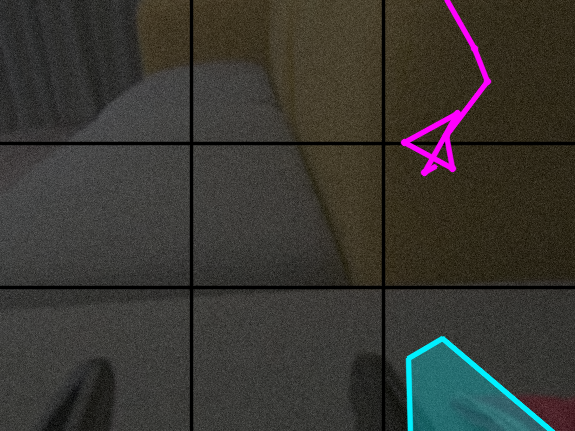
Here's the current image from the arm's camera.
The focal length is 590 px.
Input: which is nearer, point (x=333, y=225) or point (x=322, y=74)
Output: That's point (x=333, y=225).
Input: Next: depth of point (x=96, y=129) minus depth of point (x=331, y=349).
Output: About 1.01 meters.
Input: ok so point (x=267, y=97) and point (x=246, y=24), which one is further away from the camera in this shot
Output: Point (x=246, y=24), it's more distant.
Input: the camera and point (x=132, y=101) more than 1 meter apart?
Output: Yes
